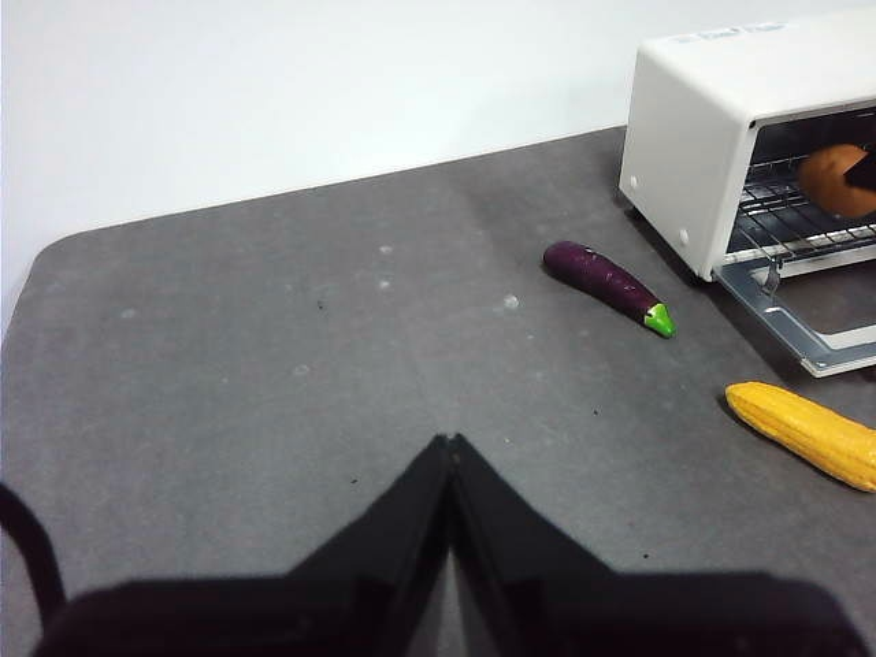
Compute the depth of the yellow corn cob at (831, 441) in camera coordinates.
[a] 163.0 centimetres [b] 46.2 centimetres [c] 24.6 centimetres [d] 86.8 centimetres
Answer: b
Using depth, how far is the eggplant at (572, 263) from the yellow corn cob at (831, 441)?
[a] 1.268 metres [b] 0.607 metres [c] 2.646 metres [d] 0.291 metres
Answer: d
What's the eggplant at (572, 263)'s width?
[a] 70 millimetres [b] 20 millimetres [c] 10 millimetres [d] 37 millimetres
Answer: d
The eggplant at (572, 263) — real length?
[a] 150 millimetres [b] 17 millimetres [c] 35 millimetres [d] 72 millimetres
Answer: a
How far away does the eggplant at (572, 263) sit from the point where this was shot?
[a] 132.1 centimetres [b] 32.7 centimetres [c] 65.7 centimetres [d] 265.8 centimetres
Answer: c
